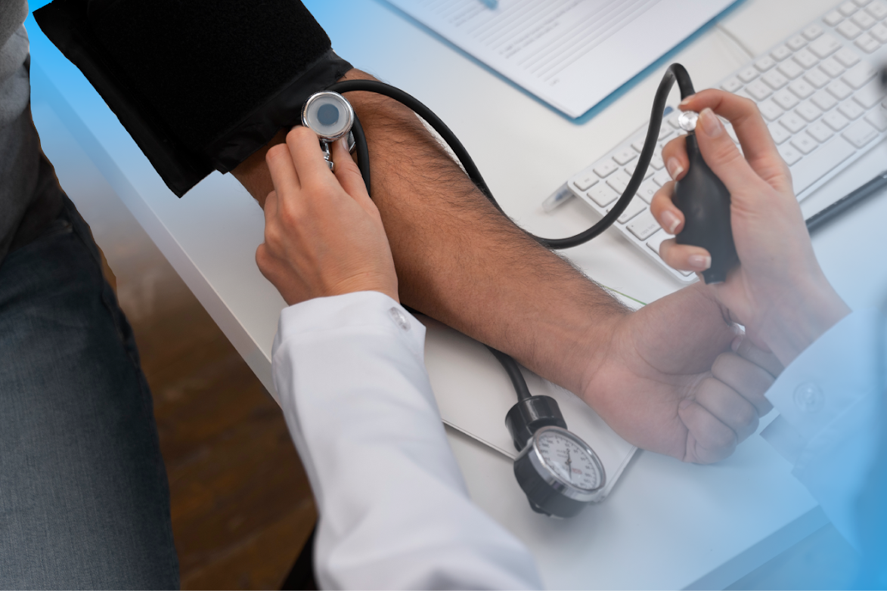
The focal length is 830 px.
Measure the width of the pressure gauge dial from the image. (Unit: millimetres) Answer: A grasp on the pressure gauge dial requires a jaw opening of about 51 millimeters.
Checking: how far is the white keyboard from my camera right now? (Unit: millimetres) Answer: Measured from the camera, the white keyboard is 663 millimeters away.
